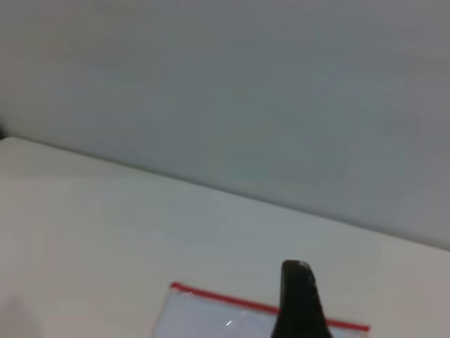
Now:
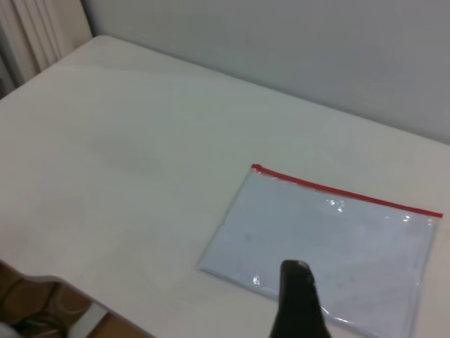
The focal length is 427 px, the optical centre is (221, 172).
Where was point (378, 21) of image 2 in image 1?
[277, 130]
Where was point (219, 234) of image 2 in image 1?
out of view
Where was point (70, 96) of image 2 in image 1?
out of view
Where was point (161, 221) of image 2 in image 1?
out of view
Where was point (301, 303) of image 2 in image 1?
on the gripper
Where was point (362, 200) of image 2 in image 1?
hidden
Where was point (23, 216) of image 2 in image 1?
out of view
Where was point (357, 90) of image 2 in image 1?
[273, 188]
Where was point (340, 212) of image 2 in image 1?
out of view
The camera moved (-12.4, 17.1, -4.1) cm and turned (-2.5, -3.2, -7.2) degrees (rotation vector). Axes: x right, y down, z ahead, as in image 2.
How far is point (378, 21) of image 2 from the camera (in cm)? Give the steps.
In image 1: (277, 130)
Lens distortion: small
Corrected for the turn = (277, 130) rotated by (2.5, 3.2, 7.2) degrees = (308, 120)
Disparity in y = 120 - 21 = 99 px
Pixels from centre = 120 - 172 = -52 px
Depth = (focal length * move down - pixels from centre * move ahead) / disparity = (427 * 17.1 - (-52) * (-4.1)) / 99 = (7301.7 - 213.2) / 99 = 7088.5 / 99 = 71.6 cm
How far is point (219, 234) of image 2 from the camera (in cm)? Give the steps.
In image 1: out of view, so can't triangulate
Estimated depth ~ 67.0 cm
